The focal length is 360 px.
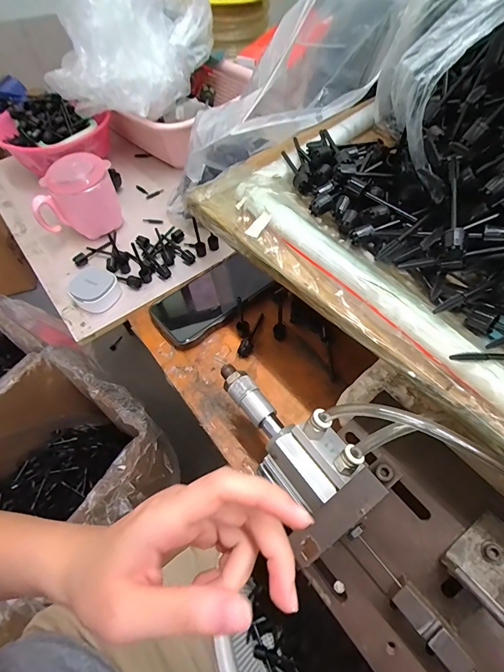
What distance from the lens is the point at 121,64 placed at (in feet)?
1.615

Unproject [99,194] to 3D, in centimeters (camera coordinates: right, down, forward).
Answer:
(-20.5, -19.1, 48.1)

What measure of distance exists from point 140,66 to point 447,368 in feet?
1.830

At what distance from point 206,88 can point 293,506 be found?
75.6 centimetres

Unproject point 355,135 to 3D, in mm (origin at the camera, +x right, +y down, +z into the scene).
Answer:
(110, -214, 381)

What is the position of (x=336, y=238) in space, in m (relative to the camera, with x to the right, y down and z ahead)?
(0.068, -0.079, 0.290)

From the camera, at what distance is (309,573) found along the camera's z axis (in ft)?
0.897

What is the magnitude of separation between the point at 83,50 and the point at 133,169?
16.6cm

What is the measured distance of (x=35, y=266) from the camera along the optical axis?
510 mm

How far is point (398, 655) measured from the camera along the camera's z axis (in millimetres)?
240

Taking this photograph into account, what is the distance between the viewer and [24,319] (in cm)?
95.6

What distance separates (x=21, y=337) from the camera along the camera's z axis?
0.770m

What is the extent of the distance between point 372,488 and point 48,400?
0.770m

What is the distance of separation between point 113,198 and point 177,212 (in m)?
0.093

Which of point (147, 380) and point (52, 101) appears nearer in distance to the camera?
point (52, 101)

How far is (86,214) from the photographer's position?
1.649ft

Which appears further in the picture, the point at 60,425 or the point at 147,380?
the point at 147,380

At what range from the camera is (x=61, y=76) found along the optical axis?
49.4 centimetres

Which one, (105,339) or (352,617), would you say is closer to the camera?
(352,617)

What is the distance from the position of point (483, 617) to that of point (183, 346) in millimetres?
338

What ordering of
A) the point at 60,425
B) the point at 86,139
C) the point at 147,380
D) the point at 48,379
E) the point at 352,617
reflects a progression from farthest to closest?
the point at 147,380, the point at 60,425, the point at 48,379, the point at 86,139, the point at 352,617

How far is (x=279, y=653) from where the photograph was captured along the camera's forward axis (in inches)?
18.22

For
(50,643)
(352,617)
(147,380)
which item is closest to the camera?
(352,617)
